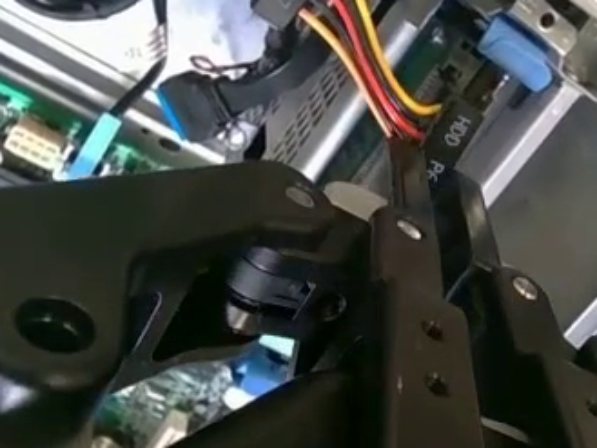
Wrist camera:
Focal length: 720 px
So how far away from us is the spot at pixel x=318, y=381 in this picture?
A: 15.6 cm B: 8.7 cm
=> B
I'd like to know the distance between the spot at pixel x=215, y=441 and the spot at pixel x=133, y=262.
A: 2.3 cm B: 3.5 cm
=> A
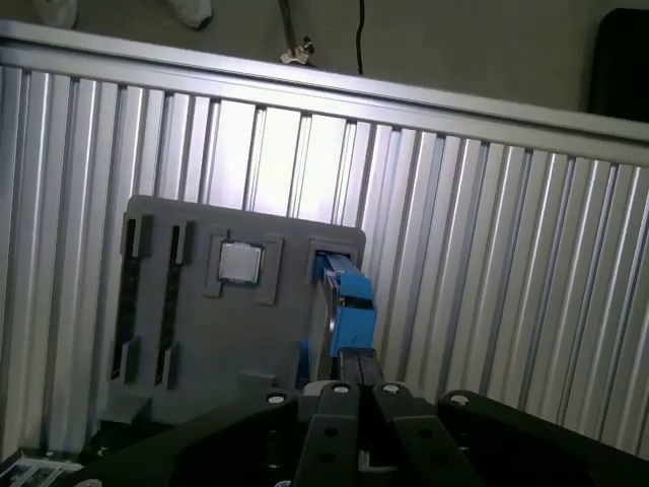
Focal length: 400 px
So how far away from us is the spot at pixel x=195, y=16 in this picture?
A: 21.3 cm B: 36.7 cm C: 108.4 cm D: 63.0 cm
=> C
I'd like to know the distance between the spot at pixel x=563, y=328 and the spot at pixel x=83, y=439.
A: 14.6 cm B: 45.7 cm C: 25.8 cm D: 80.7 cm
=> B
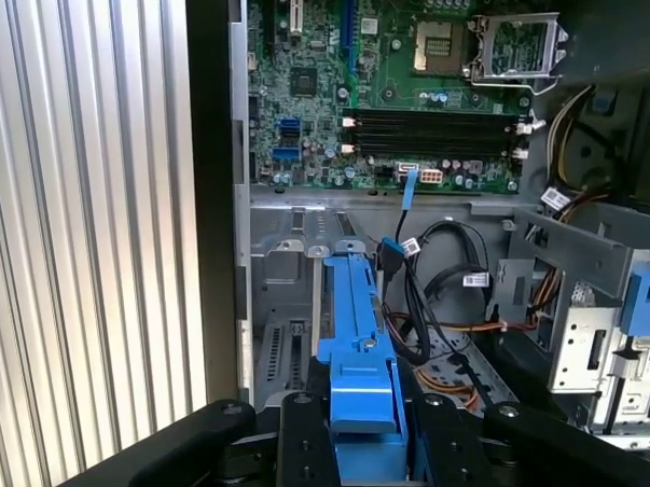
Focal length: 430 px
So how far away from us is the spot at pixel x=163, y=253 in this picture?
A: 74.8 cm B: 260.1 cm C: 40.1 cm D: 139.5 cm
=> C
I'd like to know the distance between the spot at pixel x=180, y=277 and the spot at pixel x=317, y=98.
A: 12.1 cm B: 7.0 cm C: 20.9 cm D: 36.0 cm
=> C
